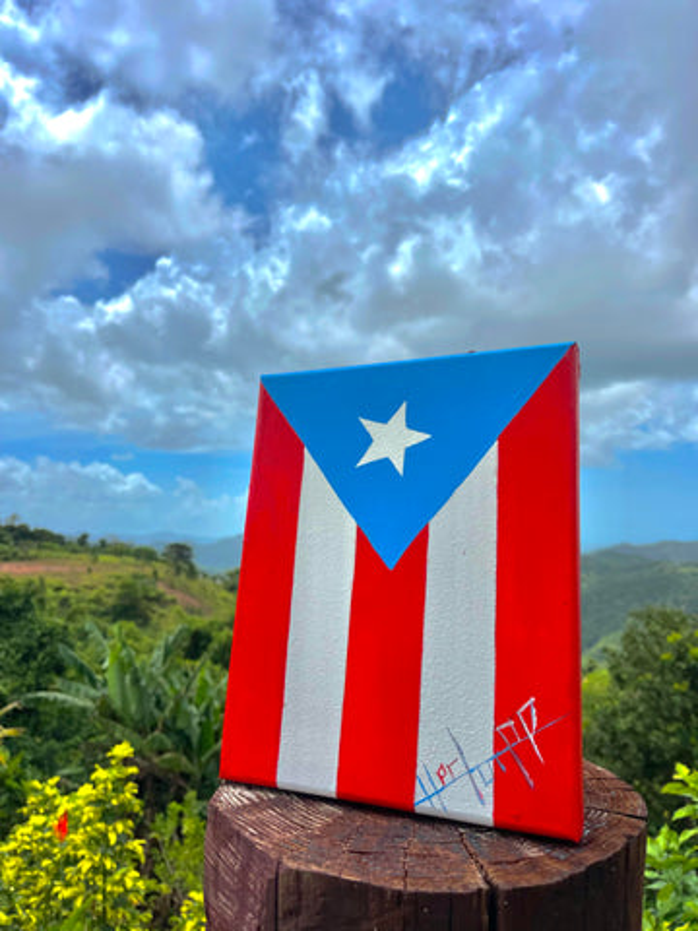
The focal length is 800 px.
470 millimeters of clearance, enough for the puerto rico flag painting?
Answer: Yes
Along the viewing direction, how far away is the puerto rico flag painting? Tell me briefly.
Answer: 484 millimeters from the camera.
